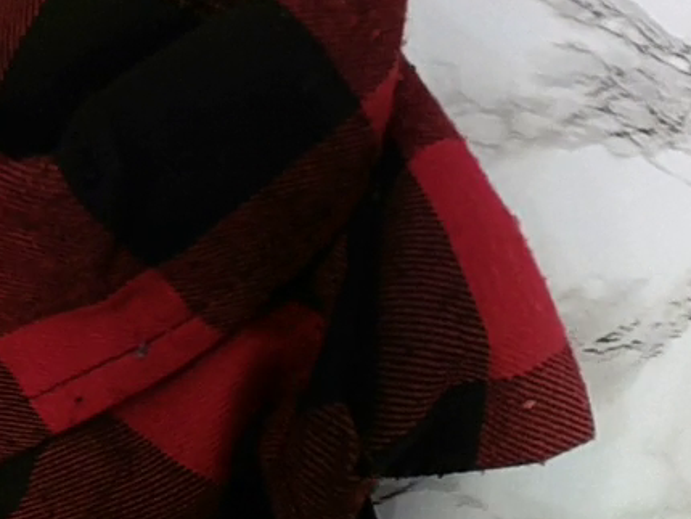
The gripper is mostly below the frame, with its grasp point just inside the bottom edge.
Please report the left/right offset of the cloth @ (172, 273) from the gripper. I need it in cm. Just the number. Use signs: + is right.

-1.8

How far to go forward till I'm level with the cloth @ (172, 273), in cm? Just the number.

1.2

